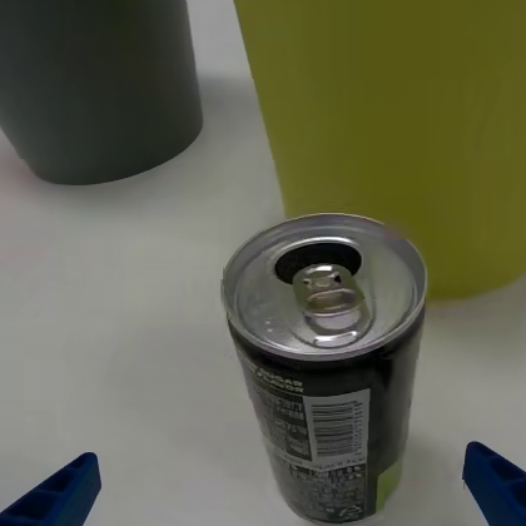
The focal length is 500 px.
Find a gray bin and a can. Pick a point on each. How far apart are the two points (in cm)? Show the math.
Gray bin: pixel (92, 44), depth ≈ 30.5 cm
Can: pixel (326, 365), depth ≈ 11.0 cm
Gap across the image ≈ 22.4 cm
Depth gap = 30.5 - 11.0 = 19.5 cm
Distance = √(gap across the image² + depth gap²) = √(22.4² + 19.5²) = 29.7 cm
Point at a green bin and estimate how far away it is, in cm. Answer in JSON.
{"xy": [422, 80], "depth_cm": 16.9}
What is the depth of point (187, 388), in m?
0.233
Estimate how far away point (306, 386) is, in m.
0.117
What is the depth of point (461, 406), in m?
0.210
